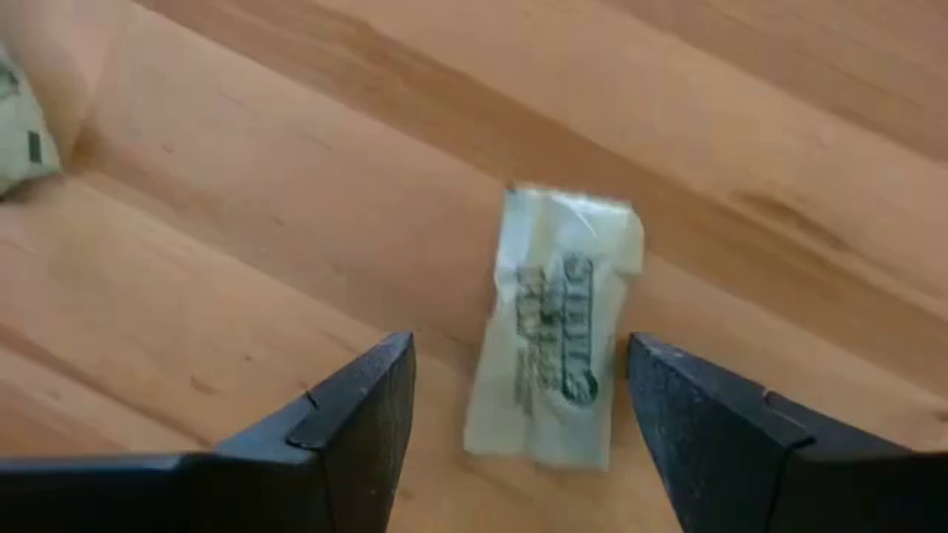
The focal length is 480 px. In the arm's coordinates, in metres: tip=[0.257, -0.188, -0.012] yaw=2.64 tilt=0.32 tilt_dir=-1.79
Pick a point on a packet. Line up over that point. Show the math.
Packet: pixel (571, 234)
Spot straight below the gripper: (529, 347)
Offset right in the image ≈ 0.008 m
Offset up in the image ≈ 0.026 m
Image right, in the arm's axes = (cos(yaw), sin(yaw)) = (cos(2.64), sin(2.64)) = (-0.877, 0.481)
Image up, in the arm's axes = (-sin(yaw), cos(yaw)) = (-0.481, -0.877)
Move = offset right × image right + offset up × image up = 0.008 × (-0.877, 0.481) + 0.026 × (-0.481, -0.877) = (-0.020, -0.019) m
Target = tip + move = (0.257, -0.188) + (-0.020, -0.019) = (0.237, -0.207) m
Distance to move = √((-0.020)² + (-0.019)²) = 0.028 m
Lined up to begin with (within 0.02 m)? 0.028 ≥ 0.02, so no
